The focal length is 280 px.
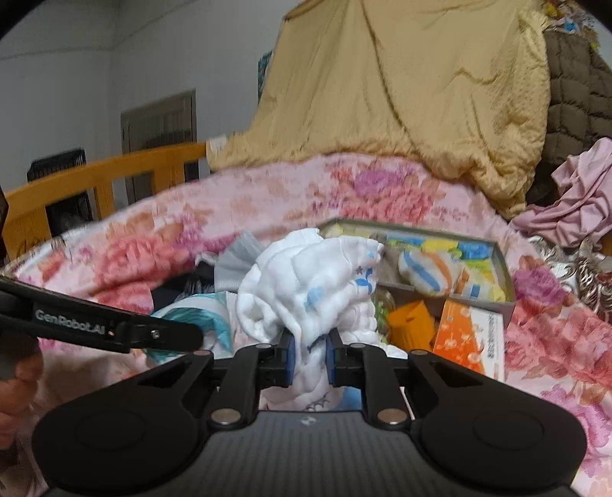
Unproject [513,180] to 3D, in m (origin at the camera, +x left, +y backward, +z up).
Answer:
(-0.525, -0.572, 0.220)

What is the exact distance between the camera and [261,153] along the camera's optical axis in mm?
875

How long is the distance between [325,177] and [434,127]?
39.7 centimetres

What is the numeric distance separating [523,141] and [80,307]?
0.884m

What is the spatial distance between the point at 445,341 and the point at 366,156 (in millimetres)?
672

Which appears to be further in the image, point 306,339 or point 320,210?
point 320,210

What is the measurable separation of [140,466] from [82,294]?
1.222 ft

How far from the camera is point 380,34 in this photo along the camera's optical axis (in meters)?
0.830

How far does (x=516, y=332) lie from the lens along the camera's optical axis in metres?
0.283

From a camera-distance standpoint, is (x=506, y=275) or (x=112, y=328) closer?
(x=112, y=328)

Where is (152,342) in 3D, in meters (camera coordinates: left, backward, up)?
(0.081, -0.126, -0.040)

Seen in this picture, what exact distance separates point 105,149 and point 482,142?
2.645m

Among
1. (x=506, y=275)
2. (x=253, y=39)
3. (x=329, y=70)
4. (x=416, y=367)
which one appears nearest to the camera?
(x=416, y=367)

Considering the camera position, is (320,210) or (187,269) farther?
(320,210)

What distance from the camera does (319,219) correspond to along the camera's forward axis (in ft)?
2.153

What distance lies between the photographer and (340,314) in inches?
5.06

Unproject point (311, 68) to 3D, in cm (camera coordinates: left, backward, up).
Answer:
(-0.8, -100.6, 84.7)

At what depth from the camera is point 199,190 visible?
21.69 inches

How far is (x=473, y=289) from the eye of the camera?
1.014ft

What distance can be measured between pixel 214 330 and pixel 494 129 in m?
0.938

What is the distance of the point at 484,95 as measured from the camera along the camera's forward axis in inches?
28.08

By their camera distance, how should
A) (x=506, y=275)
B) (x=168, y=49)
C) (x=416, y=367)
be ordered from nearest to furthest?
(x=416, y=367) < (x=506, y=275) < (x=168, y=49)

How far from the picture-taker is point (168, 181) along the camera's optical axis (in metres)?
0.709
